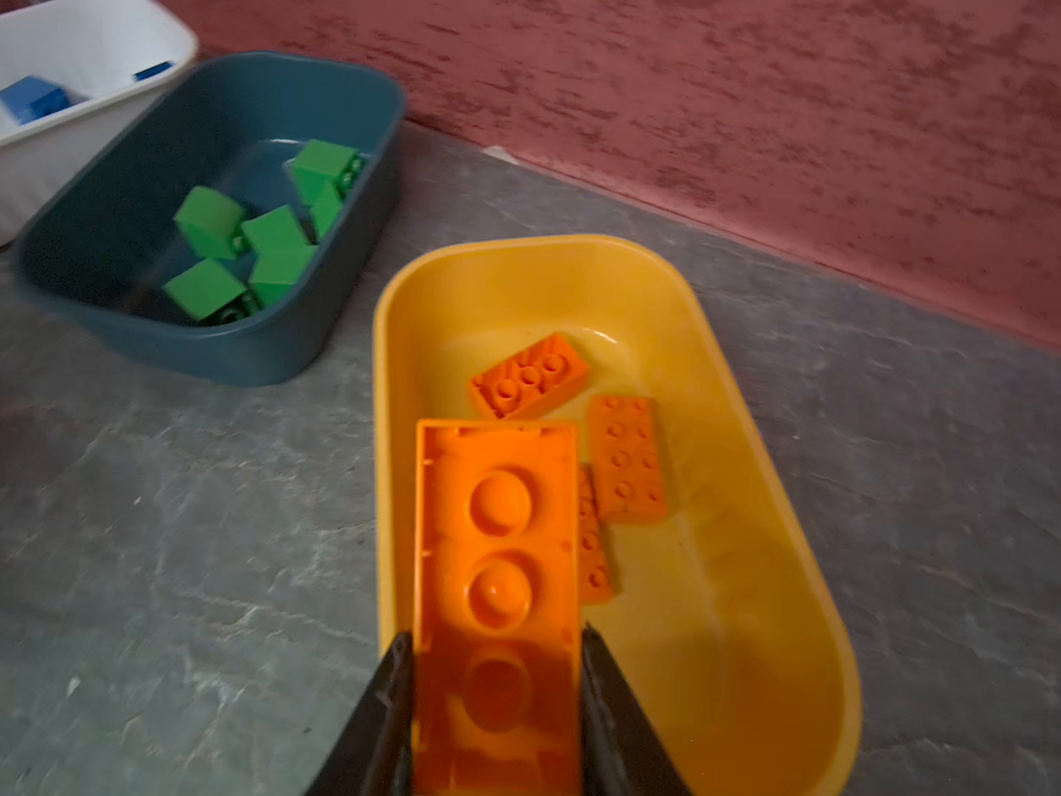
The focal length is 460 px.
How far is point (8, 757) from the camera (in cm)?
19.3
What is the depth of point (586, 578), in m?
0.215
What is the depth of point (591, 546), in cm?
22.4
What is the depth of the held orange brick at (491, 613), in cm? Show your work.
True size ≈ 3.0 cm
Edges: (413, 613), (579, 614)
Size in pixels = √((579 − 413)² + (614 − 613)²) = 166 px
Depth = focal length × true size ÷ size in pixels = 460 × 3.0 ÷ 166 = 8.3 cm
